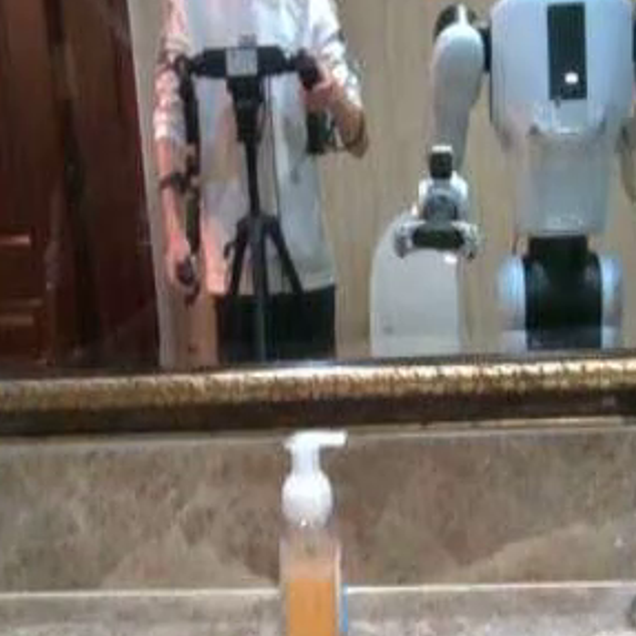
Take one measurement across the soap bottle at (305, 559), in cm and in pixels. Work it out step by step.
Real size ~ 4.5 cm
Opposite edges: (280, 559), (339, 559)
Apparent size = 339 - 280 = 59 px
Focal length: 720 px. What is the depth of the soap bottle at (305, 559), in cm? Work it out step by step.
Distance from the camera = focal length * real size / apparent size = 720 * 4.5 / 59 = 54.9 cm
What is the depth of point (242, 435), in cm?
64.5
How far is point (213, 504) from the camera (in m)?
0.655
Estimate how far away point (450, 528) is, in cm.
64.4
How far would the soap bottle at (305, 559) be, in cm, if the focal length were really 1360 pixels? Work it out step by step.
Distance from the camera = focal length * real size / apparent size = 1360 * 4.5 / 59 = 103.7 cm
